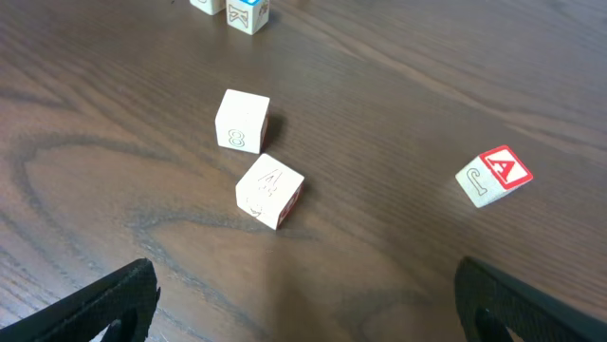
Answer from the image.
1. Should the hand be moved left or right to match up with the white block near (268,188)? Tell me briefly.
For alignment with the white block near (268,188), the direction of travel is left.
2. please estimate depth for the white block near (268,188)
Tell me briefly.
The camera is separated from the white block near (268,188) by 6.9 inches.
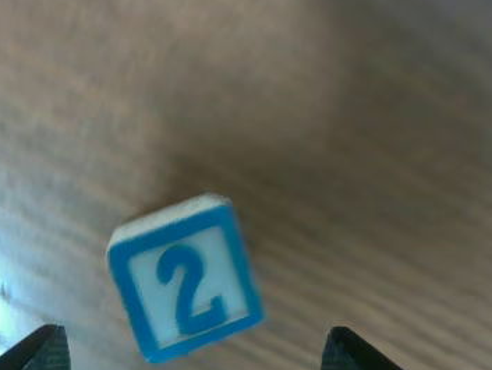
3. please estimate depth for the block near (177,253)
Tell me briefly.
The camera is separated from the block near (177,253) by 3.9 inches.
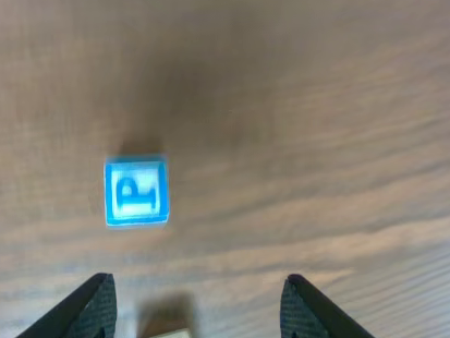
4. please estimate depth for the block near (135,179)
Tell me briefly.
The camera is separated from the block near (135,179) by 6.8 inches.
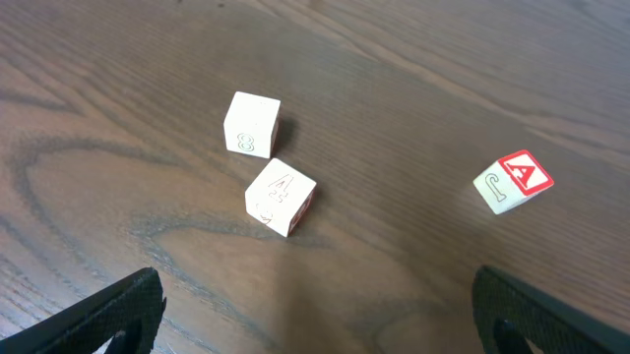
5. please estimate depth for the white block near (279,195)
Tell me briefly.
The camera is separated from the white block near (279,195) by 6.9 inches.
